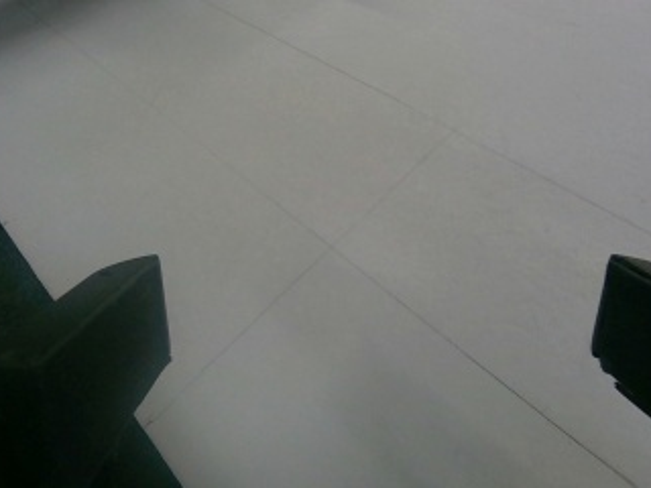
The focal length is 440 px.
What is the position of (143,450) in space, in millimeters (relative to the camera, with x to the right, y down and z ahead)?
(-71, 81, 174)

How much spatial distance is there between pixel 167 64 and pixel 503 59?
0.218 m

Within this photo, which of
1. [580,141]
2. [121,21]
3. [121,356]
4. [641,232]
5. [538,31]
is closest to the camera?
[121,356]

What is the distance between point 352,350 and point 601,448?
93 mm

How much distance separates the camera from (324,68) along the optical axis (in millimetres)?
274

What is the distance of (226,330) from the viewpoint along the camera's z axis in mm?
195

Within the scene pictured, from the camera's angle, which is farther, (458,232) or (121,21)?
(121,21)

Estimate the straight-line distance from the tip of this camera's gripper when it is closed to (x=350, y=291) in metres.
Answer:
0.083

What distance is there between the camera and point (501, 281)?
0.601 feet

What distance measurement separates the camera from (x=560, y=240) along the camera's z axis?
18.8 cm

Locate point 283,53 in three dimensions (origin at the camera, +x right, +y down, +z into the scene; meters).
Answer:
(-0.027, -0.124, 0.288)

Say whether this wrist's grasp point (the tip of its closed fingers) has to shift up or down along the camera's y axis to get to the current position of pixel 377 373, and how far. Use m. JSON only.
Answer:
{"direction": "down", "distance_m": 0.042}

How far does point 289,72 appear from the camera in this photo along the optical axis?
0.277m

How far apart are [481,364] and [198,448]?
0.114 metres

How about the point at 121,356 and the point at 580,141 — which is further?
the point at 580,141

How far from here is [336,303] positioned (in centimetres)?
19.2

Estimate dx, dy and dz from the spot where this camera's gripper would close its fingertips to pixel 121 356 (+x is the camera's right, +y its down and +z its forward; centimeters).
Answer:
(-4.7, 1.1, -3.7)

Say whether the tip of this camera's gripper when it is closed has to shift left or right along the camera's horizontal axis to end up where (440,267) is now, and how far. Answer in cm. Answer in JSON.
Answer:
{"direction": "right", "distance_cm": 3.8}

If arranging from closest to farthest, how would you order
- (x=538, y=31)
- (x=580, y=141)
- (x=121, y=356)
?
(x=121, y=356) → (x=580, y=141) → (x=538, y=31)

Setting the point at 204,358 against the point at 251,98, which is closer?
the point at 204,358

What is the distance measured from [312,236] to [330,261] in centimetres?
1.7

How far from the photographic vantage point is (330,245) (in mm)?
208

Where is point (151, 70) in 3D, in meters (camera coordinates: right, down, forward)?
(-0.119, -0.119, 0.304)

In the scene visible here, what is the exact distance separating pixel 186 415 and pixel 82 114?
0.710ft

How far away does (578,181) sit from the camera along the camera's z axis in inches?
7.93

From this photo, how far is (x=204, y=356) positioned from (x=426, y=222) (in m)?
0.116

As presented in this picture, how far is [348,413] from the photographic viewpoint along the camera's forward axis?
16.7 centimetres
